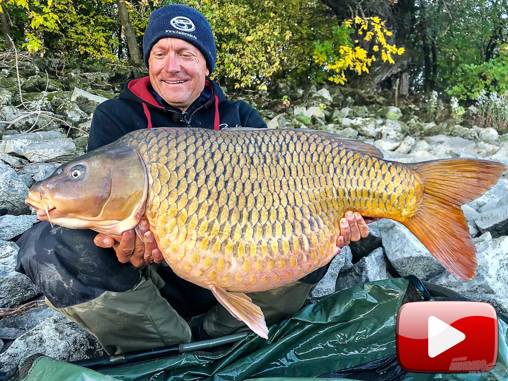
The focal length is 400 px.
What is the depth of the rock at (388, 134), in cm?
487.1
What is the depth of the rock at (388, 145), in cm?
453.9
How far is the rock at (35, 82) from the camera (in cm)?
515.6
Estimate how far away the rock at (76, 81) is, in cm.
564.1
